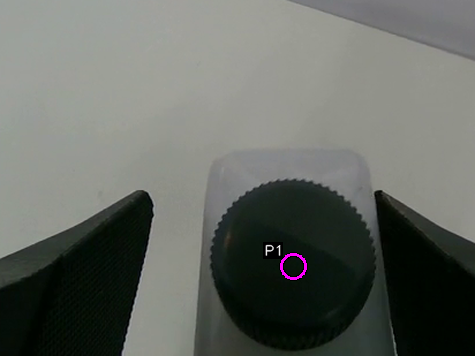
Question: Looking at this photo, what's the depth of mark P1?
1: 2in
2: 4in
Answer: 2

